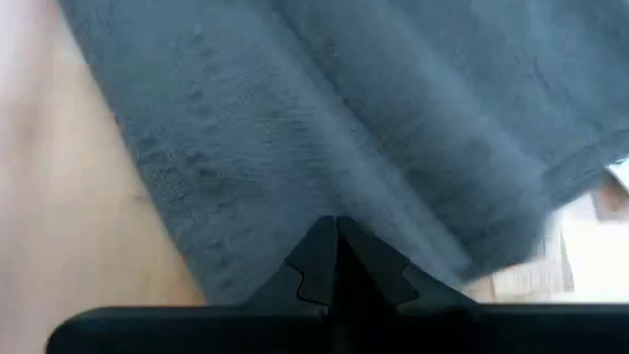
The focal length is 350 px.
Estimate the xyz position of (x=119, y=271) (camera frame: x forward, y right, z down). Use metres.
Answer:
(0.115, -0.065, 0.031)

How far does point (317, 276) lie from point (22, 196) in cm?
10.9

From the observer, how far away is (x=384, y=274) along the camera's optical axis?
6.9 cm

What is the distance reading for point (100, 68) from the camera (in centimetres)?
12.6

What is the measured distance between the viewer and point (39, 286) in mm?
109

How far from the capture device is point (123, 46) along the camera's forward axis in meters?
0.129

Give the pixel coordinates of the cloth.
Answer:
(317, 140)

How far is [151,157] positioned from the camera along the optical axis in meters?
0.119

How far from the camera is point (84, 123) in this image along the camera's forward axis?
0.123 m

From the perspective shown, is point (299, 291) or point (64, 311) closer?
point (299, 291)

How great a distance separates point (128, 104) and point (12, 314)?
76 mm

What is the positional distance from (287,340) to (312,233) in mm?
54

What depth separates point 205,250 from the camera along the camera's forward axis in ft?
0.367

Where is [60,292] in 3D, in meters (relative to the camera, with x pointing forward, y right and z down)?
(0.110, -0.082, 0.037)

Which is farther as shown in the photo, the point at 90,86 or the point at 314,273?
the point at 90,86

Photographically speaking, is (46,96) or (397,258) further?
(46,96)

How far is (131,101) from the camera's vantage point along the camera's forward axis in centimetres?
12.4
